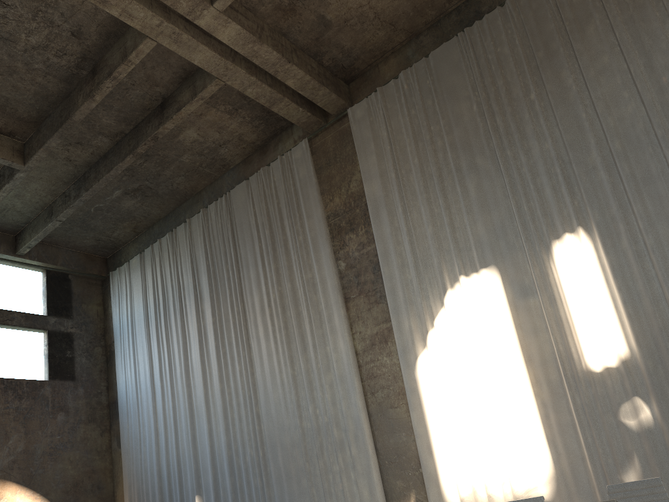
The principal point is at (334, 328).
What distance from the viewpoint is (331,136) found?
11.9 meters

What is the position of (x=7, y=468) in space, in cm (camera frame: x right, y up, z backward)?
(-758, -324, -1331)

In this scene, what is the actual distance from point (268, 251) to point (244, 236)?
2.94 ft

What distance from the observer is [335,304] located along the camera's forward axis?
10998 mm

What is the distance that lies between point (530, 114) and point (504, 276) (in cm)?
258

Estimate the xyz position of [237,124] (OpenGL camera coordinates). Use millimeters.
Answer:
(-2083, 4382, -12330)

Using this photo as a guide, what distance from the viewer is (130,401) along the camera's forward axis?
49.0 feet

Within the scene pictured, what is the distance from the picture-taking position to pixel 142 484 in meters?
14.1

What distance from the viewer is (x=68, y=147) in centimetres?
1208

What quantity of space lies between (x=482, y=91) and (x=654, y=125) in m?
2.83

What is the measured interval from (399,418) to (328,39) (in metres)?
7.00

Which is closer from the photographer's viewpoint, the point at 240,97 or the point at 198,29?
the point at 198,29

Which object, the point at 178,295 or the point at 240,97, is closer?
the point at 240,97

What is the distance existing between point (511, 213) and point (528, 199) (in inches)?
12.9

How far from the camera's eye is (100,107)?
36.6ft

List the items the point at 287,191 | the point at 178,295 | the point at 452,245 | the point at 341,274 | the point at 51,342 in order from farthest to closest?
1. the point at 51,342
2. the point at 178,295
3. the point at 287,191
4. the point at 341,274
5. the point at 452,245

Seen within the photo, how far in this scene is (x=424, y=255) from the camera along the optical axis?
32.5ft

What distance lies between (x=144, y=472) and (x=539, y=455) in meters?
9.71

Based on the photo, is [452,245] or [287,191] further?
[287,191]

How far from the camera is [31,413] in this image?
1413 centimetres

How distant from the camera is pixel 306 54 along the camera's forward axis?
10.8m

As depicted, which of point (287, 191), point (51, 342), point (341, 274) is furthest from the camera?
point (51, 342)

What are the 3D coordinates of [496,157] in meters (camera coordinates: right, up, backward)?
(2.64, 2.78, -9.32)
